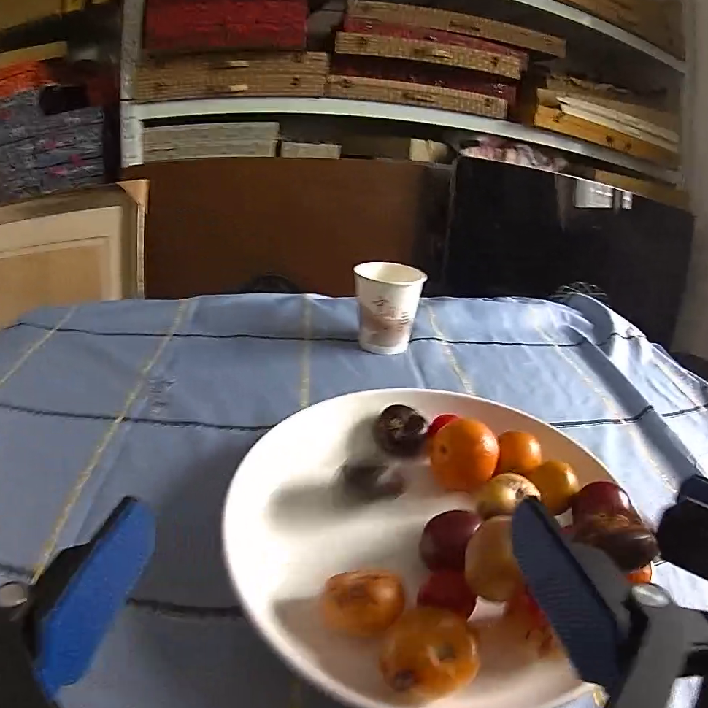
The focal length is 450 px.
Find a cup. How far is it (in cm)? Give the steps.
Location: (387, 287)
Edges: (358, 308), (417, 308)
Size in pixels = 417 - 358 = 59 px
True size ≈ 6.1 cm
Depth = focal length · true size / size in pixels = 450 · 6.1 / 59 = 46.5 cm
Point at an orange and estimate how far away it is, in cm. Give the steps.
Location: (464, 452)
Edges: (464, 418), (464, 490)
Size in pixels = 490 - 418 = 72 px
True size ≈ 4.7 cm
Depth = focal length · true size / size in pixels = 450 · 4.7 / 72 = 29.4 cm
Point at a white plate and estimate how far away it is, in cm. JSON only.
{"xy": [290, 531], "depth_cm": 25.6}
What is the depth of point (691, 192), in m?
1.15
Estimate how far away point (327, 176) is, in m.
1.16
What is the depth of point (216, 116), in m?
1.12
